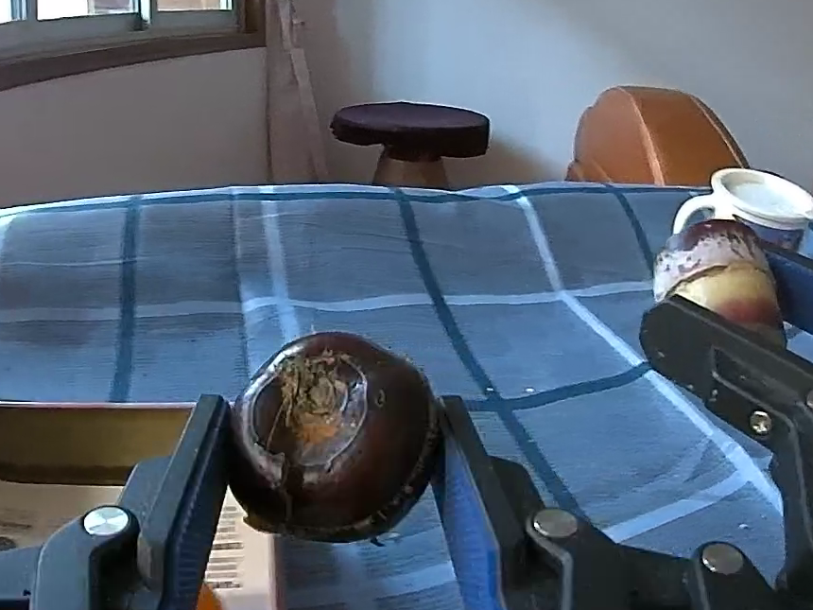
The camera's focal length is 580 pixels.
To guard the dark brown fruit at column 337, row 426 against a sideways collision with the mug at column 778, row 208, on which side of the dark brown fruit at column 337, row 426 should a bumper go, right or left?
Right.
From the camera's view, does putting your hand on the right side of the mug and pushing move the mug toward the dark brown fruit at column 337, row 426?
Yes.
If a robot cleared objects in order of distance from the camera, farthest first, would the mug be cleared before the dark brown fruit at column 337, row 426?
Yes.
Under the rule 'ignore the mug unless it is the nearer of it and the dark brown fruit at column 337, row 426 to the lens', is the mug ignored?
Yes.
